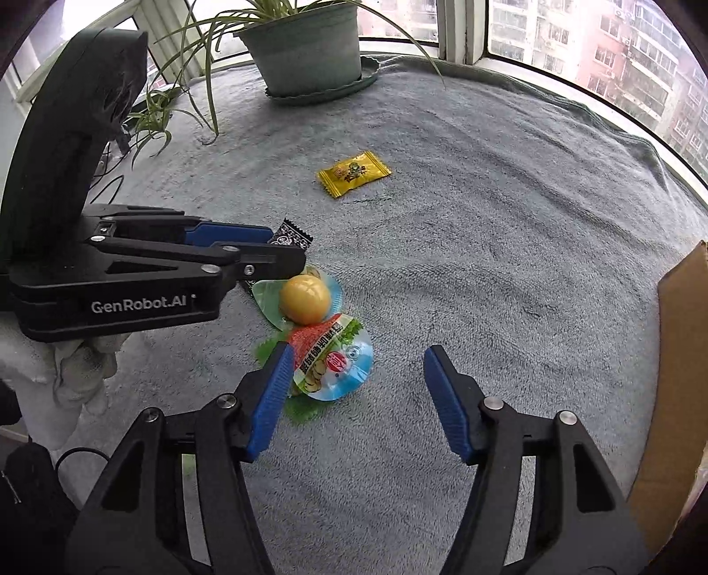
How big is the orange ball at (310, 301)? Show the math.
True span ≈ 2.8 cm
Edges: (282, 287), (328, 310)
Span in pixels = √((328 - 282)² + (310 - 287)²) = 51 px
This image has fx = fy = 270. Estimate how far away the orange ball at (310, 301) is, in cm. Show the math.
Depth = focal length · true span / span in pixels = 270 · 2.8 / 51 = 14.8 cm
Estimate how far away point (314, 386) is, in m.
0.11
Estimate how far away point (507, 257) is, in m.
0.15
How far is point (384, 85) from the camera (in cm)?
26.6
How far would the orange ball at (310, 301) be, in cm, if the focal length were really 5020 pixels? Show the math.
Depth = focal length · true span / span in pixels = 5020 · 2.8 / 51 = 275.6 cm
